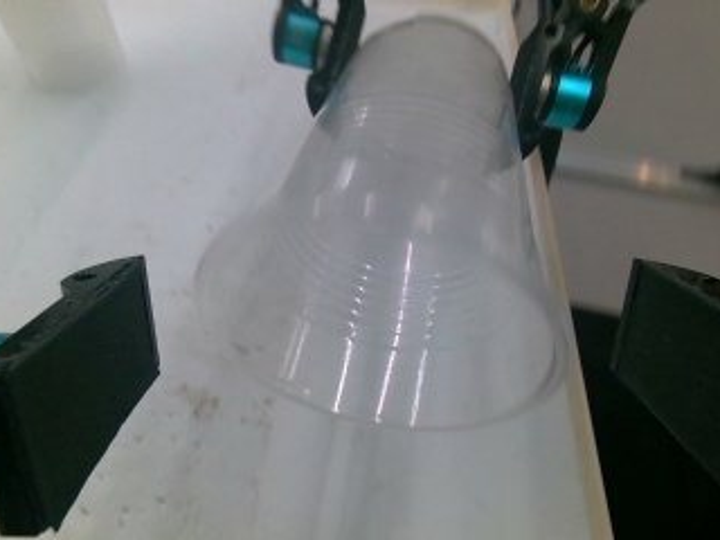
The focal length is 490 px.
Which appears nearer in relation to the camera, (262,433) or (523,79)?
(523,79)

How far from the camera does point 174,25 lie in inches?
16.48

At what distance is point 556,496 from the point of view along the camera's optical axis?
0.215 meters

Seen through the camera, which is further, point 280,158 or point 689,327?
point 280,158

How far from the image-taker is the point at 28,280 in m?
0.256

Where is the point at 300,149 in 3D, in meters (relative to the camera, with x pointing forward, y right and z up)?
(0.337, -0.042, 0.083)

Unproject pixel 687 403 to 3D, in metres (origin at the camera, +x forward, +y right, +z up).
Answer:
(0.083, 0.054, -0.022)

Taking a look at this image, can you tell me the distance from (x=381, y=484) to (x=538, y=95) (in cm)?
16.4

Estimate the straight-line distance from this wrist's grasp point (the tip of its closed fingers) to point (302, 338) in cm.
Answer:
14.3

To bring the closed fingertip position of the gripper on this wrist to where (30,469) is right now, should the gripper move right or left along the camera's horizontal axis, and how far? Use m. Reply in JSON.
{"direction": "left", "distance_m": 0.047}

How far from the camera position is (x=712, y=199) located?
1.395 m

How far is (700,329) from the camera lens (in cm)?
8.1

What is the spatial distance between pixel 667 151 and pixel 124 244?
1.604 m

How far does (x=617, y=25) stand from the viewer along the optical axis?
0.141 meters

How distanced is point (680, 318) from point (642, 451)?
318 mm

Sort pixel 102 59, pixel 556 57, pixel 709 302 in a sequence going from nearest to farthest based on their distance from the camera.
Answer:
pixel 709 302, pixel 556 57, pixel 102 59

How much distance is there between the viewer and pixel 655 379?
9.0 centimetres

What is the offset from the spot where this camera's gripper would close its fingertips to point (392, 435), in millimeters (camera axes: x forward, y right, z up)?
(111, 10, -68)

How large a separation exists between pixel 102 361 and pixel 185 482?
15.2 centimetres

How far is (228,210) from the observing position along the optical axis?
0.977ft

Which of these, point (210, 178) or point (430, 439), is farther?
point (210, 178)

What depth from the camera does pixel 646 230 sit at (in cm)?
130.3

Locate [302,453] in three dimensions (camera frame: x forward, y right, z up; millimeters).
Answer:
(216, -26, -81)

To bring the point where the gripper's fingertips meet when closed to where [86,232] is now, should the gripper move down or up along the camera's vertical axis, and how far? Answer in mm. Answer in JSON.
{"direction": "up", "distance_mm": 29}

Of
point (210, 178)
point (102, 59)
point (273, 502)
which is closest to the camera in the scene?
point (273, 502)

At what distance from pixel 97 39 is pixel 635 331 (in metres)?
0.389

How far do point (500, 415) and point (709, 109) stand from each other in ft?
5.558
